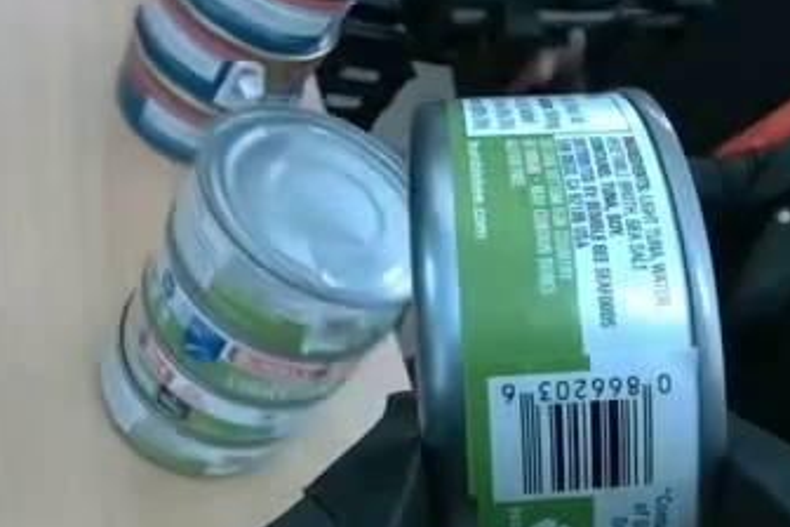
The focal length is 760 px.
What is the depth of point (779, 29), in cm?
169.4
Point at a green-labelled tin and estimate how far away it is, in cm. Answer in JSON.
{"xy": [255, 377], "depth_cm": 25.3}
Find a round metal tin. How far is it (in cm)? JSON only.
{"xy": [276, 12], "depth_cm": 32.1}
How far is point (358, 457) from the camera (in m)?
0.084
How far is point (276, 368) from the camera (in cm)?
25.0
